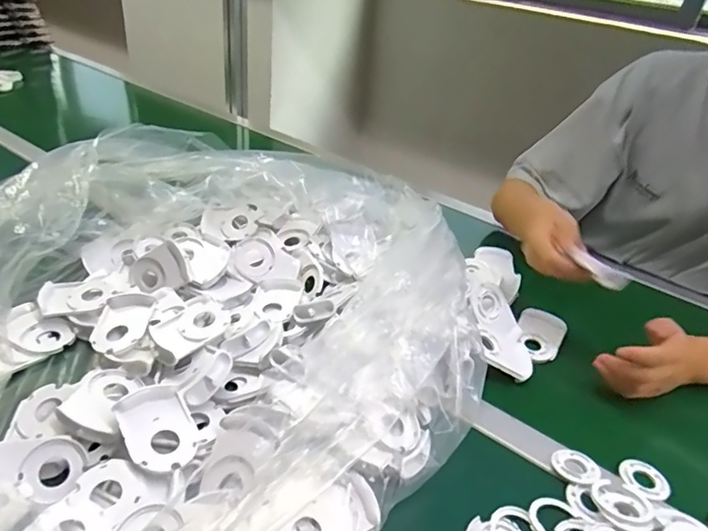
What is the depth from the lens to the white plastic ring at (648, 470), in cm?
50.4
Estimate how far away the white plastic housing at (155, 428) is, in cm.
45.6
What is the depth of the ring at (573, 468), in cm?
50.4
